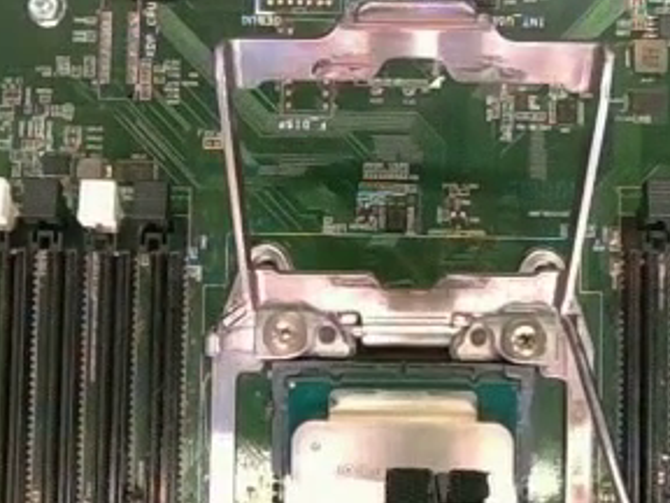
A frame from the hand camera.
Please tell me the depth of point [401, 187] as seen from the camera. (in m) Estimated at 0.186 metres.
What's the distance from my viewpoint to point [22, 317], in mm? Maybe 187 millimetres.
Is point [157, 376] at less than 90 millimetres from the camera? No.
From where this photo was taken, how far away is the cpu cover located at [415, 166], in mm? About 186 millimetres.
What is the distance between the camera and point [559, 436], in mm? Approximately 184 millimetres.
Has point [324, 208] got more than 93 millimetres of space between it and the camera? Yes.
